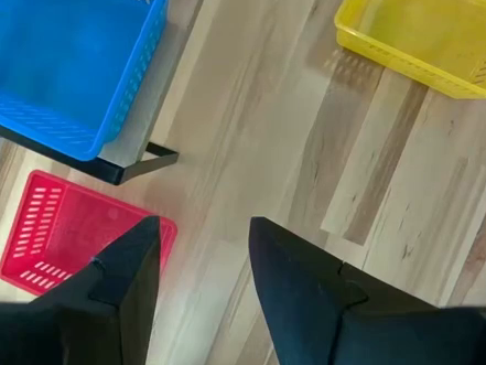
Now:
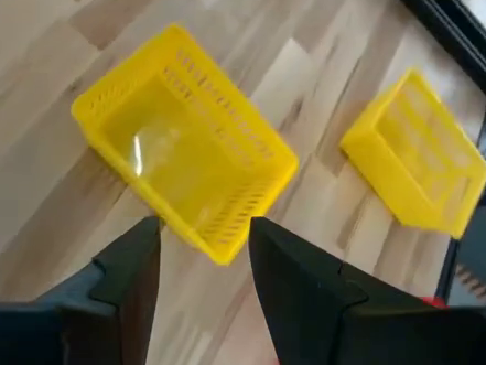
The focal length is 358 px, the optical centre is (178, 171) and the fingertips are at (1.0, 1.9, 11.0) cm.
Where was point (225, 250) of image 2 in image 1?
out of view
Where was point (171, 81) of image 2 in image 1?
out of view
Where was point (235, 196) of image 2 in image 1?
out of view
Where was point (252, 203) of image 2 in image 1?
out of view
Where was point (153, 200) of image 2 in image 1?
[419, 66]
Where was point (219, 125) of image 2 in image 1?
out of view
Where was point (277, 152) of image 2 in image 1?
out of view
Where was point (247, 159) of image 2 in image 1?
out of view
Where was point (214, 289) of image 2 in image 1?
out of view
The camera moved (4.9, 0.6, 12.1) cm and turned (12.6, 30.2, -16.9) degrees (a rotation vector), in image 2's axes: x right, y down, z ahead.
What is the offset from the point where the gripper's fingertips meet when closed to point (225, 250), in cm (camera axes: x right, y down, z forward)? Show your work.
In image 1: out of view, so can't triangulate
Depth ≈ 25.9 cm
Right of the camera = (x − centre x) × depth / focal length = (225 − 178) × 25.9 / 358 = 3.4 cm
Down from the camera = (y − centre y) × depth / focal length = (250 − 171) × 25.9 / 358 = 5.7 cm
From the fingertips = (right, down, depth) − fingertips = (3.4, 5.7, 25.9) − (1.0, 1.9, 11.0) = (2.4, 3.8, 14.9) cm
Would the fingertips close on that exact spot? no
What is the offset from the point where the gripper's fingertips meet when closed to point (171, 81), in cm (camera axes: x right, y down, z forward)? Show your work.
In image 1: out of view, so can't triangulate
Depth ≈ 31.7 cm
Right of the camera = (x − centre x) × depth / focal length = (171 − 178) × 31.7 / 358 = -0.6 cm
Down from the camera = (y − centre y) × depth / focal length = (81 − 171) × 31.7 / 358 = -8.0 cm
From the fingertips = (right, down, depth) − fingertips = (-0.6, -8.0, 31.7) − (1.0, 1.9, 11.0) = (-1.6, -9.9, 20.7) cm
Would the fingertips close on that exact spot? no
